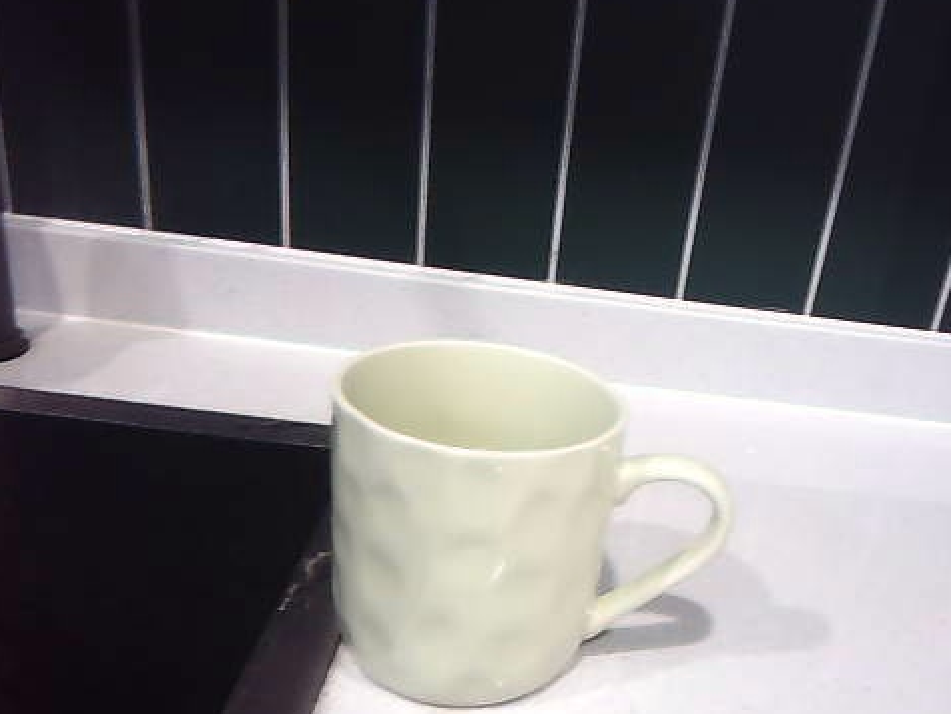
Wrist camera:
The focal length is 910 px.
**Quick one: is the mug seen at (x=482, y=474) under 20 cm wide? True or false?**
True

**What is the depth value of the mug seen at (x=482, y=474)? Use cm.**
From the viewpoint of this photo, the mug seen at (x=482, y=474) is 24.7 cm away.

